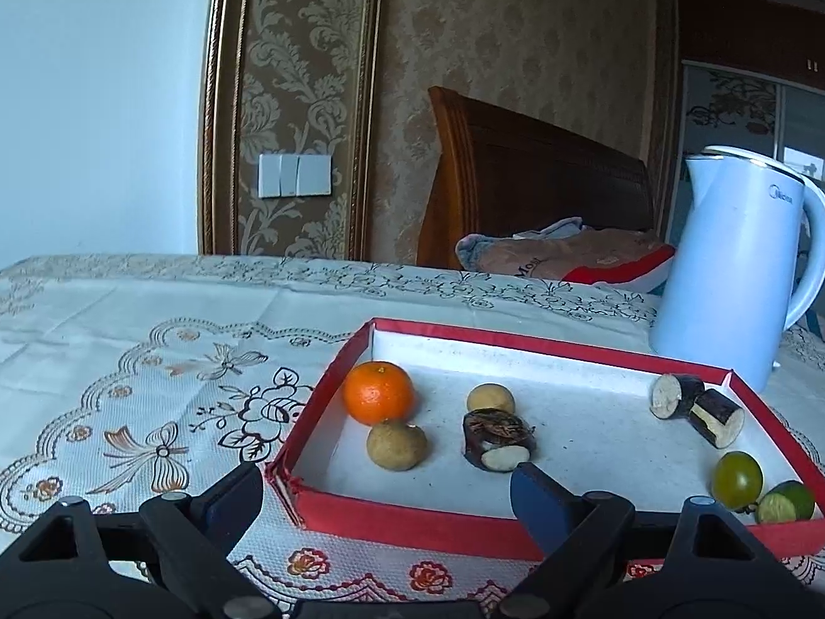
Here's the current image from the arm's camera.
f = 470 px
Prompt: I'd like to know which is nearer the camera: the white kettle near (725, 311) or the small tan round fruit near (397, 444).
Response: Looks like the small tan round fruit.

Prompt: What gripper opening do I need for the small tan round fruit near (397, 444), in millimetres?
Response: About 32 mm across.

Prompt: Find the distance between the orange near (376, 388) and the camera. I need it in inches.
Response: Roughly 10.7 in.

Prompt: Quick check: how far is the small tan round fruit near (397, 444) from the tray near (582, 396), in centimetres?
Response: That's roughly 17.3 cm.

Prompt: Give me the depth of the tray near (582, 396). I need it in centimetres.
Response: It's 33.5 cm away.

